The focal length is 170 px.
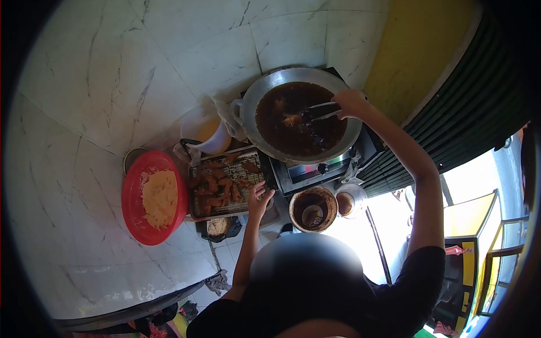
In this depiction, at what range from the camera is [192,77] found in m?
0.55

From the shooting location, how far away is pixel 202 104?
699 mm

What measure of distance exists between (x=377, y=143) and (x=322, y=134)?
210 millimetres

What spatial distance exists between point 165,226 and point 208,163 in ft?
1.31

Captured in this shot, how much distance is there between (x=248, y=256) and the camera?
0.43 m

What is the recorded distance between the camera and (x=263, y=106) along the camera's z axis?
645 mm

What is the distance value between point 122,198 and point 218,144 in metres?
0.62

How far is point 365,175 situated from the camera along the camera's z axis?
1.08m

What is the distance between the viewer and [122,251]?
517mm

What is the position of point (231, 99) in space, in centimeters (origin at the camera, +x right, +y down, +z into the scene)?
(-17.4, -30.3, 73.0)

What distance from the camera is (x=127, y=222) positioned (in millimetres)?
611

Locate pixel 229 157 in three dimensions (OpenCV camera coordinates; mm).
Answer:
(-184, -41, 774)

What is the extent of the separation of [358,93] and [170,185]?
91.5 centimetres

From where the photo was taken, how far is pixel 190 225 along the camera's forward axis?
1.25 m

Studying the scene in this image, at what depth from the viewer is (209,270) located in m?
1.18

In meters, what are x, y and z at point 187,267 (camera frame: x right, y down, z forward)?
(-0.580, 0.713, 0.968)

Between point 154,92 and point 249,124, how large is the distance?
41.3 cm

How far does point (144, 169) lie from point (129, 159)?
5.44 inches
